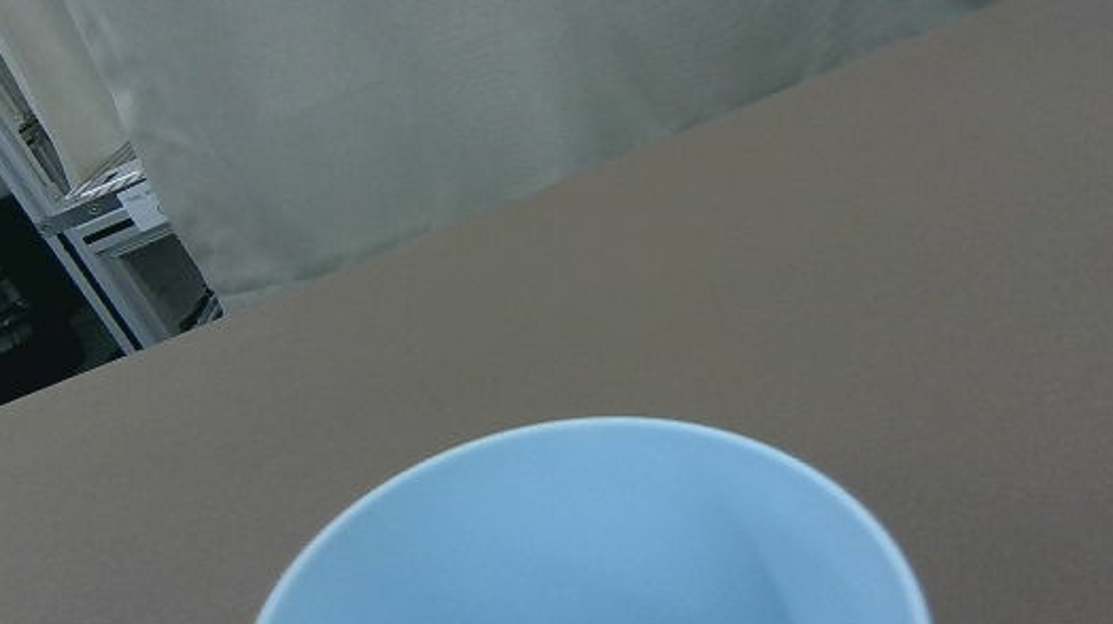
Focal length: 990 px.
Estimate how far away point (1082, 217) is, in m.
0.288
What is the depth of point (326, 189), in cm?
108.2
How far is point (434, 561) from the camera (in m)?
0.157
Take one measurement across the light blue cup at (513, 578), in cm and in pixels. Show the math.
Real size: about 8.5 cm
Endpoints: (283, 578), (914, 578)
Size in the image = 914 - 283 = 631 px
